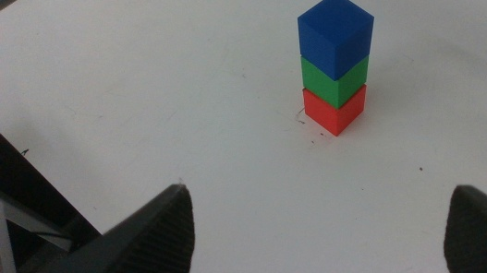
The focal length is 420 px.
Prompt: Relative to the photo, should the blue cube near 335,25 be pushed down or up so it arrives at the green cube near 335,91?
Response: down

Prompt: Hey, can you tell me if the blue cube near 335,25 is narrower than 100 mm? (yes/no)
Response: yes

